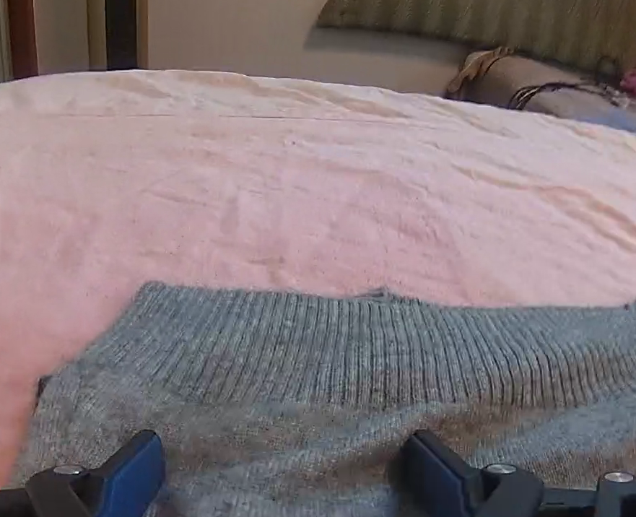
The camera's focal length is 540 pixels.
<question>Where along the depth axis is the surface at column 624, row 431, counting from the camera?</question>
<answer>140 millimeters</answer>
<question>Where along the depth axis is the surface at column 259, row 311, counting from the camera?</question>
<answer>181 millimeters</answer>
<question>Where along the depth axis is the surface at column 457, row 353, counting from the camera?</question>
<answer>166 millimeters</answer>
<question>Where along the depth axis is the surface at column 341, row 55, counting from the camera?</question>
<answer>1266 millimeters</answer>
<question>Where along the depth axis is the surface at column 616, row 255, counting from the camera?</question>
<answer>306 millimeters</answer>
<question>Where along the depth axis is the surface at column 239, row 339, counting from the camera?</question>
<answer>169 millimeters</answer>
